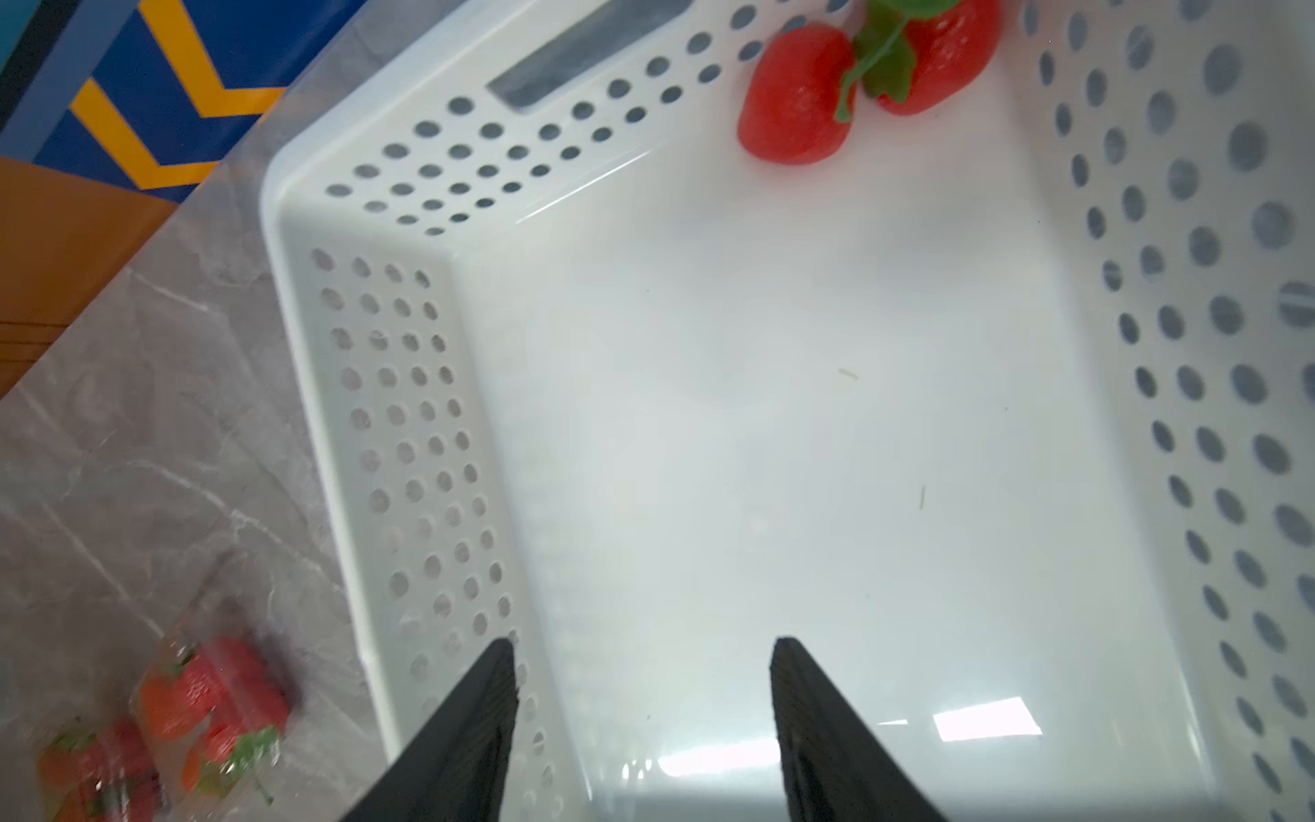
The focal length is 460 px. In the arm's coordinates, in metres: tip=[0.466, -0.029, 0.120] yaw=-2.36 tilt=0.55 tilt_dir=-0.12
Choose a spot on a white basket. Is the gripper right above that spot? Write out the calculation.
White basket: pixel (371, 427)
Spot straight below the gripper: (734, 523)
Offset right in the picture ~ -0.126 m
Offset up in the picture ~ 0.038 m
Picture right, in the arm's axes = (cos(yaw), sin(yaw)) = (cos(-2.36), sin(-2.36)) = (-0.710, -0.704)
Picture up, in the arm's axes = (-sin(yaw), cos(yaw)) = (0.704, -0.710)
Move = offset right * picture right + offset up * picture up = -0.126 * (-0.710, -0.704) + 0.038 * (0.704, -0.710) = (0.116, 0.062) m
Target = tip + move = (0.466, -0.029) + (0.116, 0.062) = (0.582, 0.033) m
Distance to move = sqrt(0.116**2 + 0.062**2) = 0.132 m
Lined up (within 0.02 m)? 0.132 >= 0.02, so no
